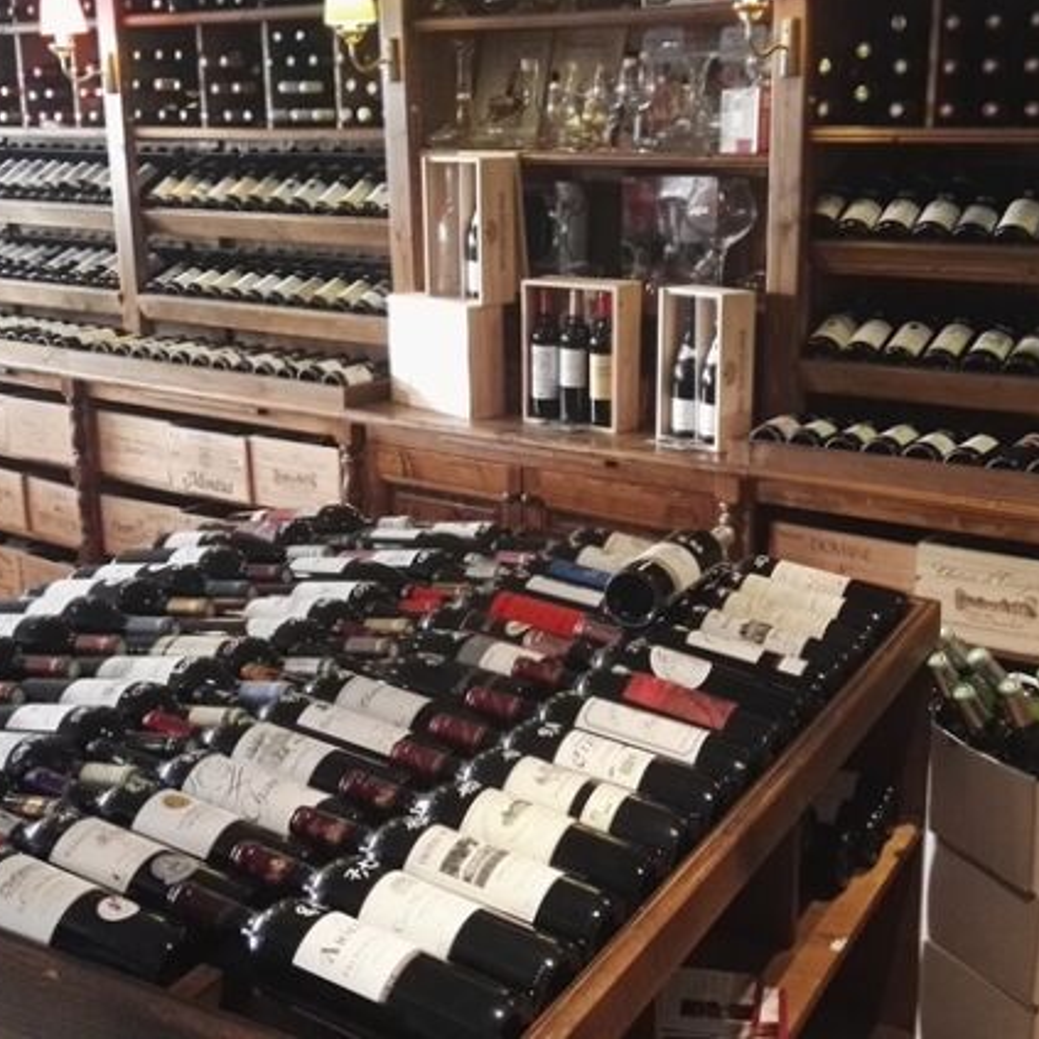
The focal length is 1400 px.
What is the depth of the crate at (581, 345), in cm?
338.4
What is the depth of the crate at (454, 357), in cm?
355.9
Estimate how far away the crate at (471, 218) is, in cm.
340.0
